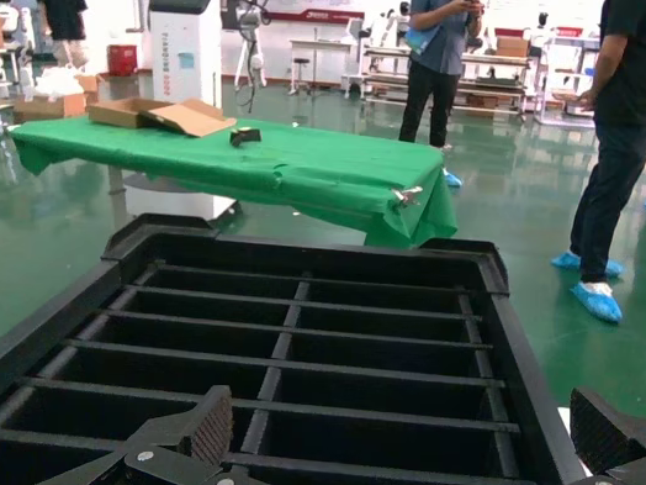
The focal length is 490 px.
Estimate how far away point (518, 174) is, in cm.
404.3
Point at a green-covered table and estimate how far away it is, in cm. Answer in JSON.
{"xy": [238, 170], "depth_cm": 116.8}
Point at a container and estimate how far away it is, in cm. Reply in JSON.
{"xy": [300, 331], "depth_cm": 35.7}
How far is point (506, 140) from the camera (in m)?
5.297
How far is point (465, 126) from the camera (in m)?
5.853
